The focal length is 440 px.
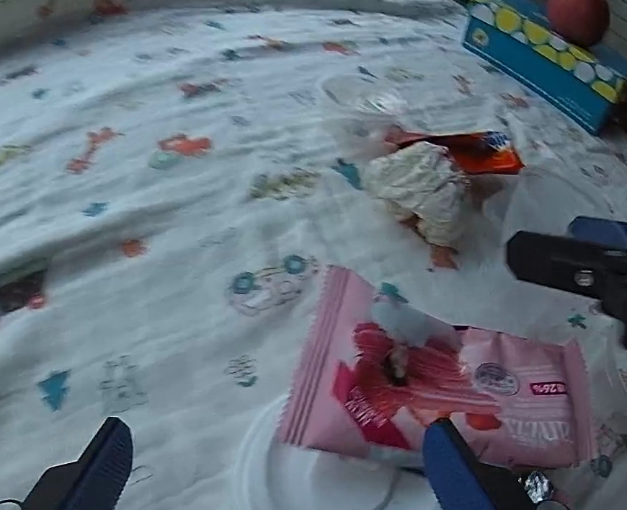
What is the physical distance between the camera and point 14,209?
228 millimetres

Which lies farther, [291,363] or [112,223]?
[112,223]

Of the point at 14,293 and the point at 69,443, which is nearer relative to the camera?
the point at 69,443

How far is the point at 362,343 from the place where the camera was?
15.6 cm

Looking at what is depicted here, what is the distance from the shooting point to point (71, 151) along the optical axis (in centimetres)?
27.0

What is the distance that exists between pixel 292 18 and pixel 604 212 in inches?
16.09

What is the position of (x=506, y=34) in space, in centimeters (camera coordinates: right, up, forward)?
(25.1, 28.9, 48.4)

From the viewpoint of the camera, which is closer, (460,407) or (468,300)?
(460,407)

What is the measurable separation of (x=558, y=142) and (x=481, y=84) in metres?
0.113

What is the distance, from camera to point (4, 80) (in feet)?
1.074

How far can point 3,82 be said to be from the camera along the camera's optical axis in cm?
32.5

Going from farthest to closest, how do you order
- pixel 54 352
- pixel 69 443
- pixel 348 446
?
pixel 54 352
pixel 69 443
pixel 348 446

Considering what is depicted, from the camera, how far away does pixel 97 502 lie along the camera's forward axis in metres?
0.077

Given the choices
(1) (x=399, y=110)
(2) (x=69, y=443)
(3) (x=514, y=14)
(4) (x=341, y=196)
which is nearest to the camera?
(2) (x=69, y=443)

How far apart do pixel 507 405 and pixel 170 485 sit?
0.136 meters

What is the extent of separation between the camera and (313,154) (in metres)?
0.306

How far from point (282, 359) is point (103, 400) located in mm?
84

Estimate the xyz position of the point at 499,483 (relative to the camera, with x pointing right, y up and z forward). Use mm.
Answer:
(41, -47, 79)

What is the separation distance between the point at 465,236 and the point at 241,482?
20.8 centimetres

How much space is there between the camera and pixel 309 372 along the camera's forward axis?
149mm

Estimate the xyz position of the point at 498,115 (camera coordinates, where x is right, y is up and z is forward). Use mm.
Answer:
(192, 147, 416)

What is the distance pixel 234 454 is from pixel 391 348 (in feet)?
0.253

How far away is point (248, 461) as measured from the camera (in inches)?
5.91
